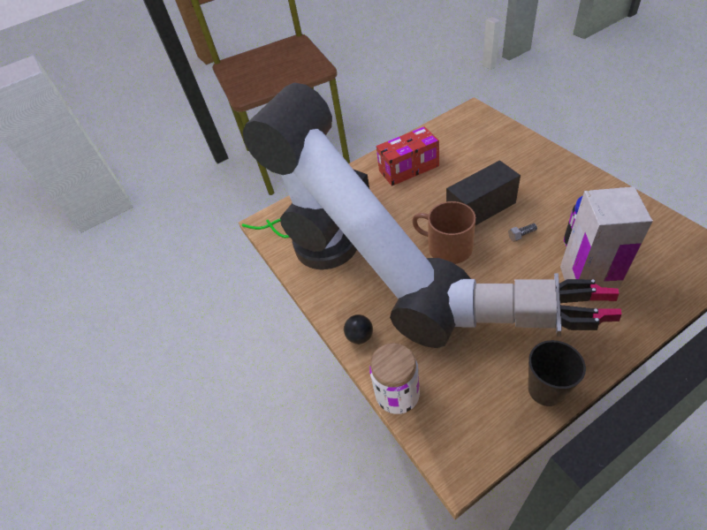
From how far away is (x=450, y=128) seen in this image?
118.4 cm

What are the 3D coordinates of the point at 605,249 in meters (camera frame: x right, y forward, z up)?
(0.386, 0.728, 0.024)

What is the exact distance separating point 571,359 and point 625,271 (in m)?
0.192

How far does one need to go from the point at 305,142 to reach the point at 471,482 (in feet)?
1.829

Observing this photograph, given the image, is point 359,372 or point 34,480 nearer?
point 359,372

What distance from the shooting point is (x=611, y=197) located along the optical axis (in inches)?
28.25

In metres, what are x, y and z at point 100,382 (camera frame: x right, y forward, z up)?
(-0.878, 1.651, -0.409)

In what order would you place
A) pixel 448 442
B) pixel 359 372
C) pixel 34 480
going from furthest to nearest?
pixel 34 480
pixel 359 372
pixel 448 442

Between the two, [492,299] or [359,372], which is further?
[359,372]

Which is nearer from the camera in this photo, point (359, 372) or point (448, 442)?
point (448, 442)

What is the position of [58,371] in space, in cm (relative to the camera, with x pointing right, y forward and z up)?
(-105.6, 170.4, -38.1)

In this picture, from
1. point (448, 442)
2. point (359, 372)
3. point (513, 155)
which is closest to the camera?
point (448, 442)

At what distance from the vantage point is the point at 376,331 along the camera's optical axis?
0.844m

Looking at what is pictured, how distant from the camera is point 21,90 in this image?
1.712m

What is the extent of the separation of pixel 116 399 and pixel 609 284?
1.526 m

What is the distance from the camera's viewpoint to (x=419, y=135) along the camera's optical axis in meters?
1.063

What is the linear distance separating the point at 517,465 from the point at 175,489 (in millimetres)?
1099

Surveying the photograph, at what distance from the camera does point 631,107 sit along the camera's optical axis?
7.253ft

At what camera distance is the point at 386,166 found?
3.456 ft

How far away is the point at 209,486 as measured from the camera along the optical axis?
138.1cm

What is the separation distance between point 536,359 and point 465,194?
0.351 m

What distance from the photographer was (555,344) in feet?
2.281

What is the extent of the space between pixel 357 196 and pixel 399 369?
27.4 centimetres
